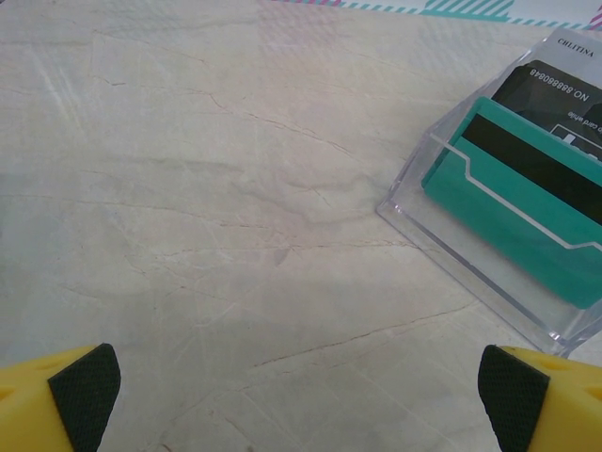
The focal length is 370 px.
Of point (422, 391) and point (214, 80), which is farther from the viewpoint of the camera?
point (214, 80)

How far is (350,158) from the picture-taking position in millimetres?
222

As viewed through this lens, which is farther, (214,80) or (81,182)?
(214,80)

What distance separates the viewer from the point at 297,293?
0.547ft

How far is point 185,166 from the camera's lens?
0.689 ft

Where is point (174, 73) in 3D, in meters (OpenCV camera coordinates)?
(-0.087, -0.111, 0.265)

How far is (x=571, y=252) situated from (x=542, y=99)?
0.07 m

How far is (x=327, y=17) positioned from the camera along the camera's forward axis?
336mm

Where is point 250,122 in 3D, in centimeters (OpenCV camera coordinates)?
(-2.9, -6.7, 23.7)

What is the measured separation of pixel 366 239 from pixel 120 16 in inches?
11.40

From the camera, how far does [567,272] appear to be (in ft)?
0.53

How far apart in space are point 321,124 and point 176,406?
0.18 meters

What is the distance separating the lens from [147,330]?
5.97 inches

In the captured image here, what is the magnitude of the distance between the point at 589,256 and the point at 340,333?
11.1 centimetres

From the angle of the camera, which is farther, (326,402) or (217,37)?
(217,37)

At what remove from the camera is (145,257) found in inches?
6.79

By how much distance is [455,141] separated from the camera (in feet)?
0.60
